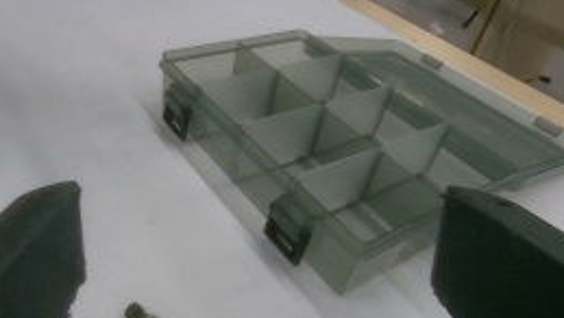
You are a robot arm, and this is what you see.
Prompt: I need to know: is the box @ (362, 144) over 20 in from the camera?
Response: No

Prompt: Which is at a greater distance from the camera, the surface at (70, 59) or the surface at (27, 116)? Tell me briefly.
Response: Probably the surface at (70, 59).

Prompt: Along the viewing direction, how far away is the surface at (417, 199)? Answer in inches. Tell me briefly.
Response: I'd say 10.6 in.

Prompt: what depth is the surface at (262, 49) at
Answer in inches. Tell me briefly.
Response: Its depth is about 14.8 in.

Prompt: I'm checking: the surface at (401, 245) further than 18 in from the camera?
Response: No

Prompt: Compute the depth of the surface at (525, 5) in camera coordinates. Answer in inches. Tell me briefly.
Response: About 65.7 in from the camera.

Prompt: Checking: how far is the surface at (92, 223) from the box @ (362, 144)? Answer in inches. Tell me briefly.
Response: ~6.3 in

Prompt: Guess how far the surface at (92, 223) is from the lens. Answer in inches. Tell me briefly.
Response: About 9.5 in.

